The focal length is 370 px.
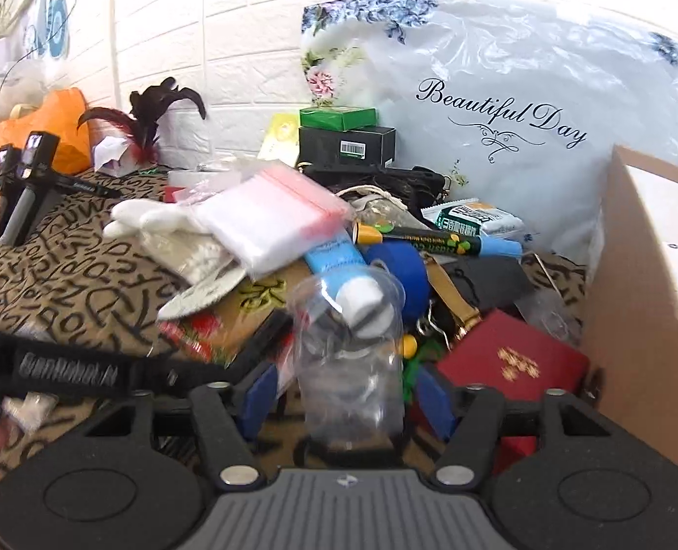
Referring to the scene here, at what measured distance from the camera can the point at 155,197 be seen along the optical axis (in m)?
0.495

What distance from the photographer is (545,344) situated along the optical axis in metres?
0.181

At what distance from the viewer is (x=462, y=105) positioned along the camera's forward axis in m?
0.321

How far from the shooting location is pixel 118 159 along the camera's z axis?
579 millimetres

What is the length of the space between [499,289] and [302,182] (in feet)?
0.566

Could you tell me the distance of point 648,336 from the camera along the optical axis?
9.2 centimetres

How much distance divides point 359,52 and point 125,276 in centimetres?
34.5

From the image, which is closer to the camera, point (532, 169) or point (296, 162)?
point (532, 169)

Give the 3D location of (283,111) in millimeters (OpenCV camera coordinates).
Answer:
(-79, -228, 469)

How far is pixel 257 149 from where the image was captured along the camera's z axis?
1.721 feet

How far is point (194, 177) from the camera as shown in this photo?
0.362m

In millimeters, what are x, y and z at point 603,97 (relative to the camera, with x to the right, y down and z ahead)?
(236, -163, 237)

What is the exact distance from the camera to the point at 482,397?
0.087 m

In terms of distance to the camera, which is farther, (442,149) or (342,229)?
(442,149)

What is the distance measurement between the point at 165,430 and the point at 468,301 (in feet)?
0.639

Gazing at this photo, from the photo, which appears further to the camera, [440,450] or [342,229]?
[342,229]

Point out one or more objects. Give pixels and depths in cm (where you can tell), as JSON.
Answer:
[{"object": "open cardboard box", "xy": [667, 306]}, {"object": "floral plastic bag", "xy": [520, 85], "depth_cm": 27.9}, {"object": "clear plastic cup", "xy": [348, 355]}, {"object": "blue tube", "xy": [343, 271], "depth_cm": 23.1}, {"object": "red gift box", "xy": [510, 364], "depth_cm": 17.2}]

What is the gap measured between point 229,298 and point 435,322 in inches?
5.28
